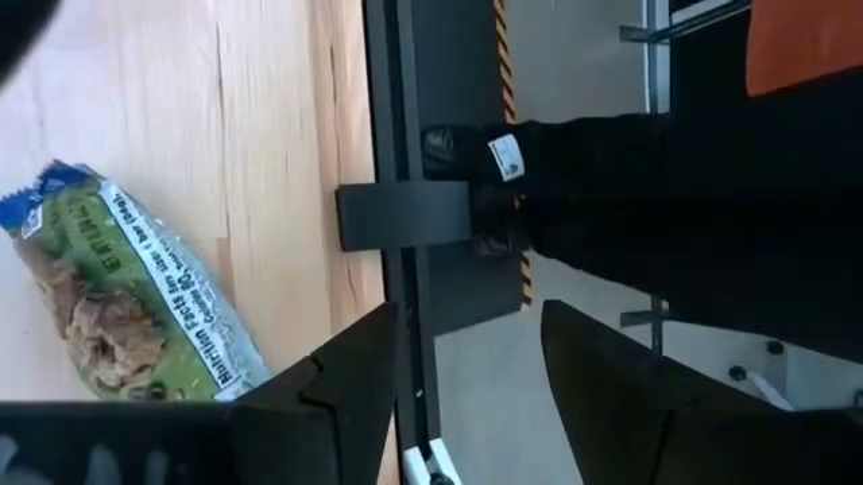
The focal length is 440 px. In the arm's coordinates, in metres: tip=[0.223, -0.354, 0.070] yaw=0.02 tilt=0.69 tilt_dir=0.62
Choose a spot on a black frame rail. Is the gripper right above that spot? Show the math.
Black frame rail: at (411, 313)
Going straight down, the gripper lands at: (355, 298)
Error right in the picture ~ 0.024 m
Error up in the picture ~ -0.007 m
Picture right, in the arm's axes = (cos(yaw), sin(yaw)) = (cos(0.02), sin(0.02)) = (1.000, 0.020)
Picture up, in the arm's axes = (-sin(yaw), cos(yaw)) = (-0.020, 1.000)
Move = error right * picture right + error up * picture up = 0.024 * (1.000, 0.020) + (-0.007) * (-0.020, 1.000) = (0.024, -0.007) m
Goal = tip + move = (0.223, -0.354) + (0.024, -0.007) = (0.247, -0.361) m
Length of the move = sqrt(0.024**2 + (-0.007)**2) = 0.025 m
Lined up (within 0.02 m)? 0.025 >= 0.02, so no
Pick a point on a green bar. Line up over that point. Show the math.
Green bar: at (123, 303)
Going straight down, the gripper lands at: (355, 298)
Error right in the picture ~ -0.074 m
Error up in the picture ~ 0.004 m
Picture right, in the arm's axes = (cos(yaw), sin(yaw)) = (cos(0.02), sin(0.02)) = (1.000, 0.020)
Picture up, in the arm's axes = (-sin(yaw), cos(yaw)) = (-0.020, 1.000)
Move = error right * picture right + error up * picture up = -0.074 * (1.000, 0.020) + 0.004 * (-0.020, 1.000) = (-0.074, 0.003) m
Goal = tip + move = (0.223, -0.354) + (-0.074, 0.003) = (0.149, -0.351) m
Length of the move = sqrt((-0.074)**2 + 0.003**2) = 0.074 m
Already lined up (within 0.02 m)? 0.074 >= 0.02, so no
